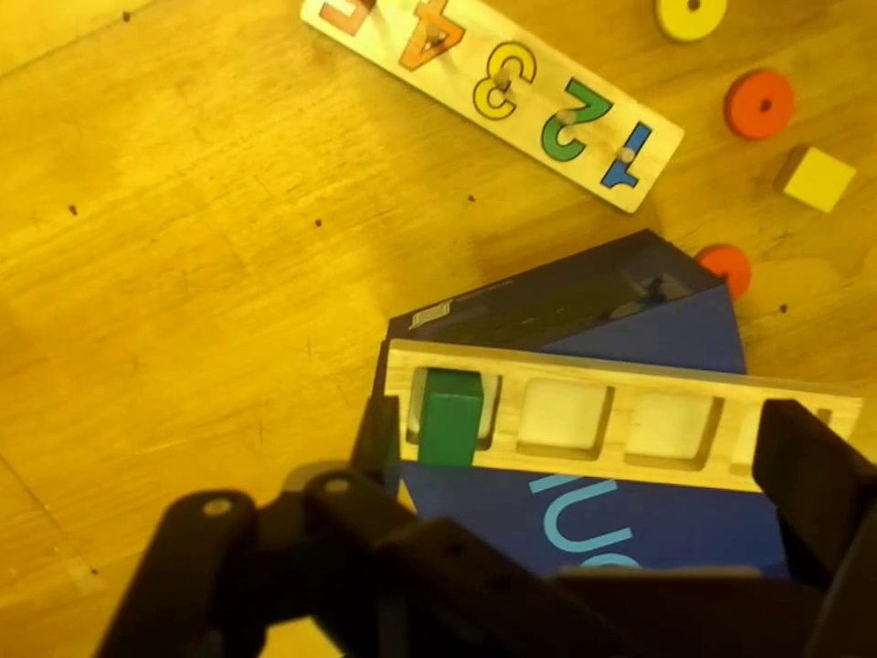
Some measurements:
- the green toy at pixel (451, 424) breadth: 2.5 centimetres
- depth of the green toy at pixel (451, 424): 28.2 centimetres
